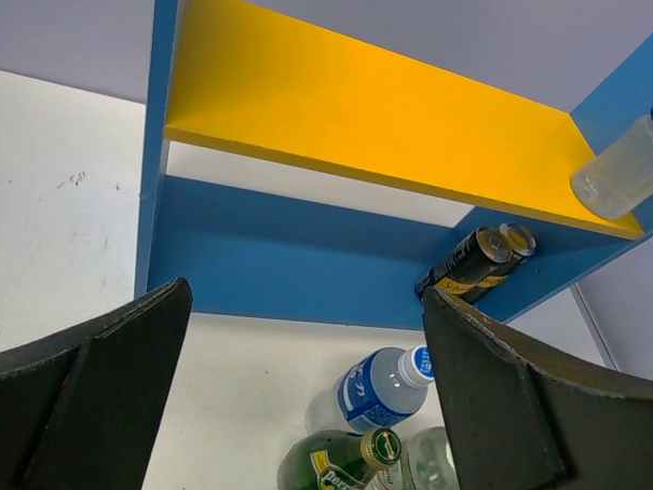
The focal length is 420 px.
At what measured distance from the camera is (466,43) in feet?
2.062

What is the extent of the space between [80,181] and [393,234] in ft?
1.495

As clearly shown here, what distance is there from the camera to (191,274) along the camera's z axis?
1.686 feet

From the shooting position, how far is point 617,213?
0.439m

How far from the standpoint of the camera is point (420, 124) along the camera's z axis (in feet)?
1.312

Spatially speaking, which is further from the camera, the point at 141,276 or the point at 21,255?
the point at 21,255

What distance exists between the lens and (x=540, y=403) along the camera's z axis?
6.9 centimetres

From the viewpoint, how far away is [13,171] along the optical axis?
510mm

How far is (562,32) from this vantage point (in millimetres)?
627

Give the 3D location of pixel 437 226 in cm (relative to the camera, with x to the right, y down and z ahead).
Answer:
(19.4, -3.3, 74.0)

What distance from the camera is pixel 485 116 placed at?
45.9 centimetres

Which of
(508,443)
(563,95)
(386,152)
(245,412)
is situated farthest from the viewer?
(563,95)

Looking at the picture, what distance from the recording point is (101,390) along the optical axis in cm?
9.2

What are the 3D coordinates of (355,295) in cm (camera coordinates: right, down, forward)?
(4.1, 7.0, 59.2)

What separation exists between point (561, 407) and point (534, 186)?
405 mm

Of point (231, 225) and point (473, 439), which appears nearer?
point (473, 439)

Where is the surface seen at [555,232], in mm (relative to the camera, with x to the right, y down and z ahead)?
(298, -16, 549)

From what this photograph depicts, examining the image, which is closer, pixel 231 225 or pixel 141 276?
pixel 141 276

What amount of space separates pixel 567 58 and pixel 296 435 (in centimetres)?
68.4

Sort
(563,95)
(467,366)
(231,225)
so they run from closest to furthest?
(467,366), (231,225), (563,95)

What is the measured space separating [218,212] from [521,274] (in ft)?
1.415

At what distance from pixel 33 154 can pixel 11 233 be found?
0.406 feet

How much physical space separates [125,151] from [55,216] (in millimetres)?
140
